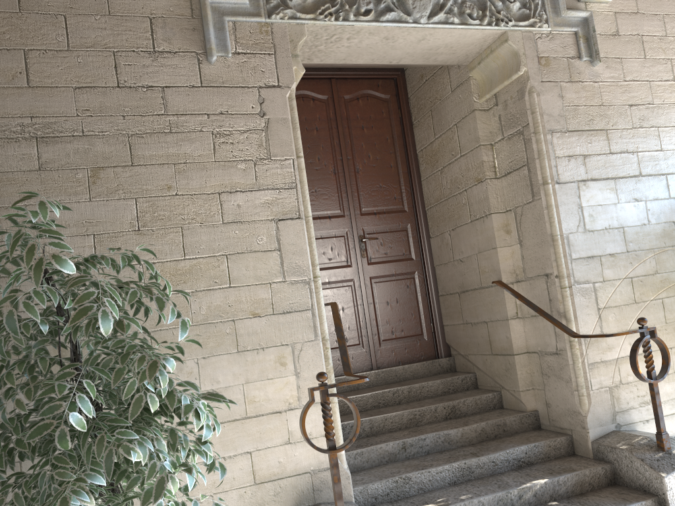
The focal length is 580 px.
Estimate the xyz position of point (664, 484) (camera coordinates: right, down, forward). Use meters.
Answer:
(1.42, 0.88, 2.53)

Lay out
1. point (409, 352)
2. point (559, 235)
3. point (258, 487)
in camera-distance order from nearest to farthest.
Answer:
1. point (258, 487)
2. point (559, 235)
3. point (409, 352)

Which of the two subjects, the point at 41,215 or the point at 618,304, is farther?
the point at 618,304

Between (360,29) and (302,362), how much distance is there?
1609 mm

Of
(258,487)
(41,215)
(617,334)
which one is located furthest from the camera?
(617,334)

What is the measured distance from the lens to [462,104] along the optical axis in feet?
11.5

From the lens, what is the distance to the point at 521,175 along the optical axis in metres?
3.20

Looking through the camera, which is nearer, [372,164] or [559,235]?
[559,235]

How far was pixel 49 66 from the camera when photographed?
7.63 ft

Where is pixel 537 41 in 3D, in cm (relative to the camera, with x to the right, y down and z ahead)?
(106, -126, 309)

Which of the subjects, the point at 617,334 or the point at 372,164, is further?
the point at 372,164

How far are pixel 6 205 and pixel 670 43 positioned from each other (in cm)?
358

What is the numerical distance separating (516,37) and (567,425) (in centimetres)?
205

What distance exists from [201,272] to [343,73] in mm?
2196

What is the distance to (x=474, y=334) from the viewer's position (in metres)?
3.67

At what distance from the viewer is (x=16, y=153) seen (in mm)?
2254

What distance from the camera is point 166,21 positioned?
2.49 m

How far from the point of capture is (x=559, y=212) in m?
3.02

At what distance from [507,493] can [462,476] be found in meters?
0.26

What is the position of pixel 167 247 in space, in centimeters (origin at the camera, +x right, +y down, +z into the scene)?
(-70, -13, 239)

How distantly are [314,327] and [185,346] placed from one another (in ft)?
1.81

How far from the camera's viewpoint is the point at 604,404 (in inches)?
117

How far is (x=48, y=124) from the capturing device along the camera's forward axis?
230 centimetres
